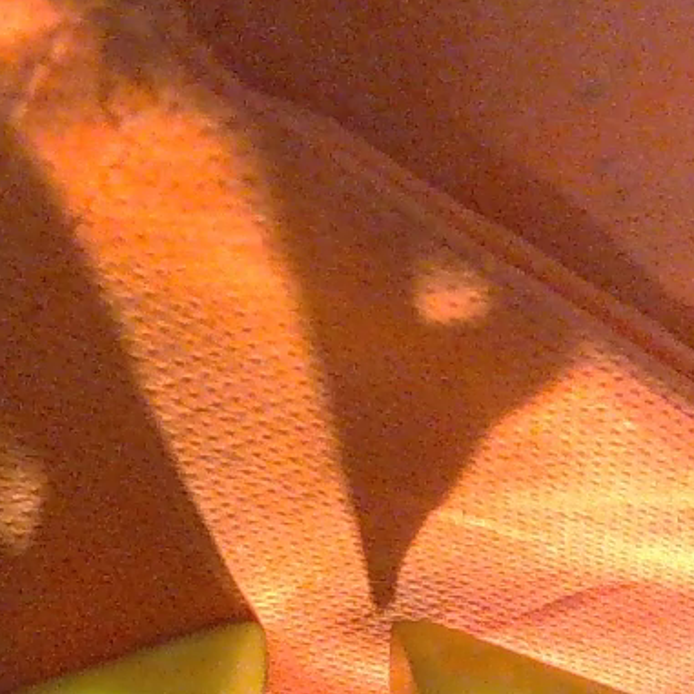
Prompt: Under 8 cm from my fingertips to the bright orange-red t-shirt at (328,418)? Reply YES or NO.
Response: YES

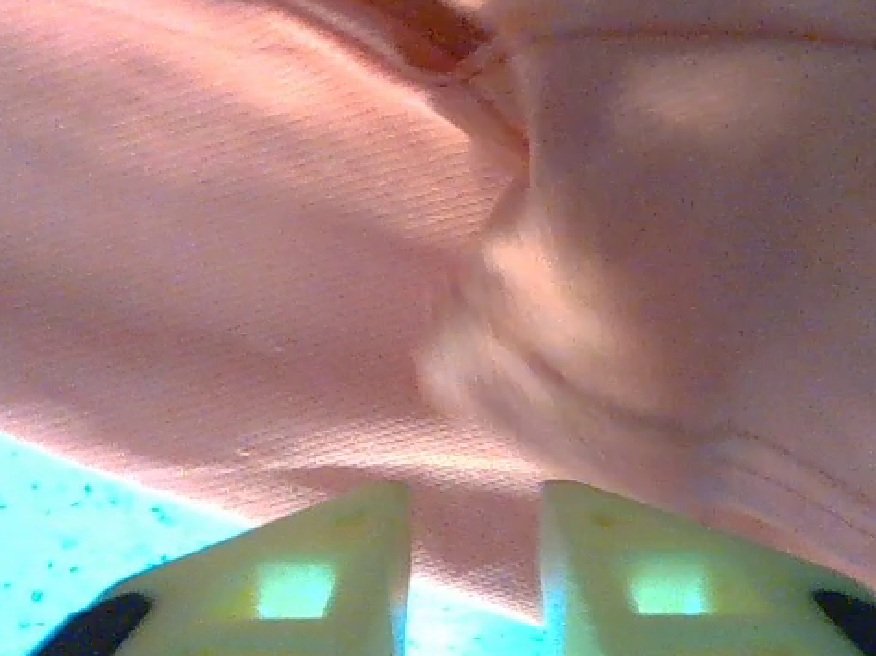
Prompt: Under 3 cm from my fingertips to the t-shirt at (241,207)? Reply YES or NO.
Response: NO

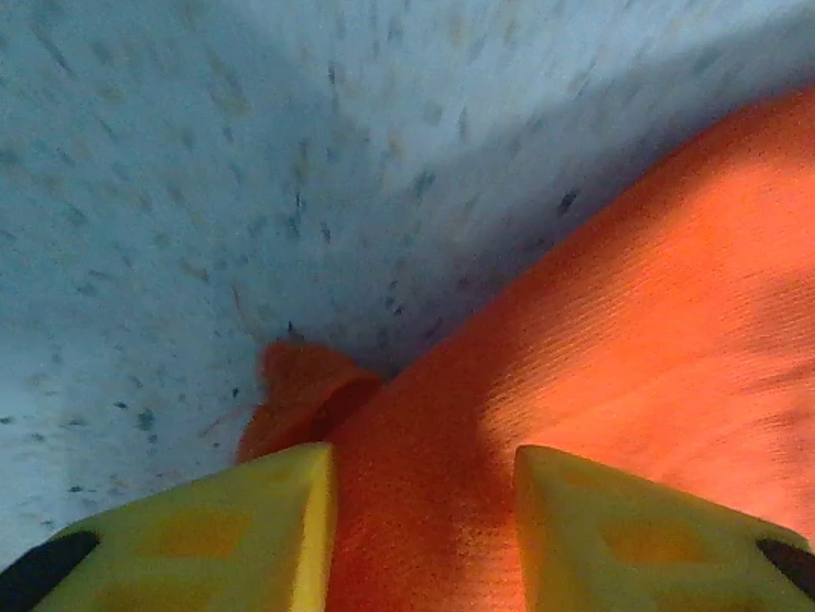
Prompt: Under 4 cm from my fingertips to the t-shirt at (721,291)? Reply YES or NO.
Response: NO

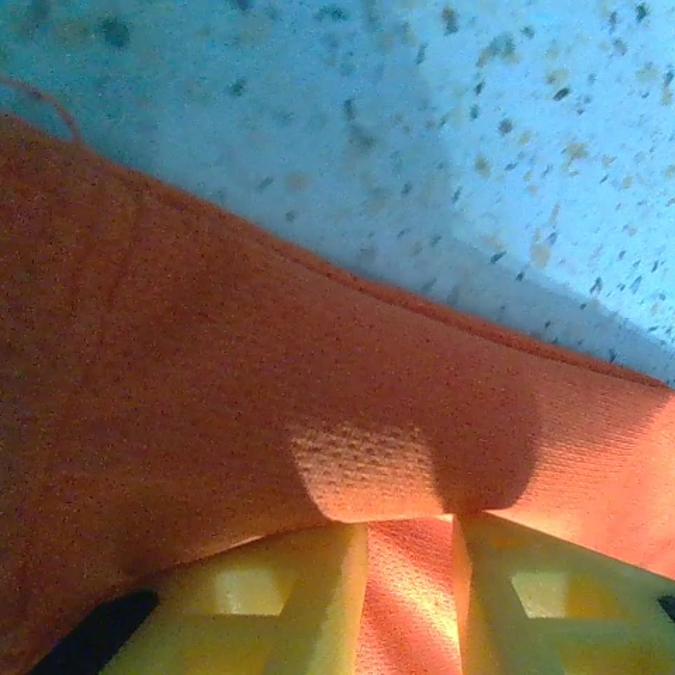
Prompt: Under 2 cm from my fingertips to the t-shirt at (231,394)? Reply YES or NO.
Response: NO

